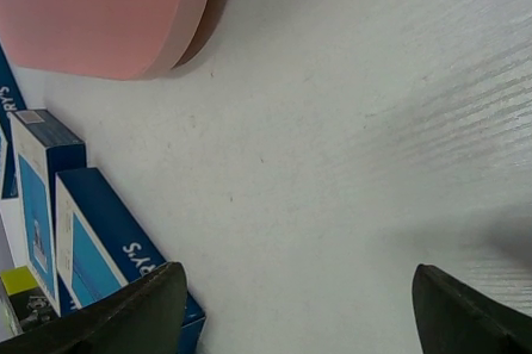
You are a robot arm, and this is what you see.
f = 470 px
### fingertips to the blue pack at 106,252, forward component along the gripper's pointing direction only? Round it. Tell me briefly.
0.11 m in the pointing direction.

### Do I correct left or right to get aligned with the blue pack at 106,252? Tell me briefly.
That's left.

